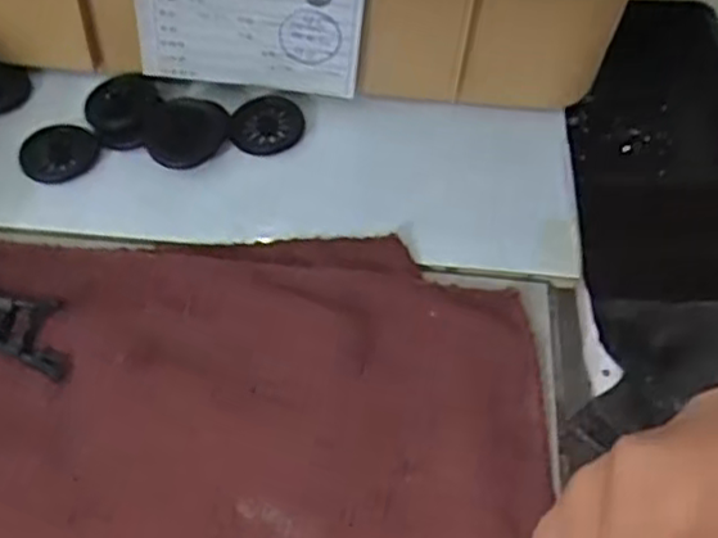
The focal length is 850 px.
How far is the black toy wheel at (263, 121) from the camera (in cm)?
43.8
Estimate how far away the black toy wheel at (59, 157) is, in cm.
42.6
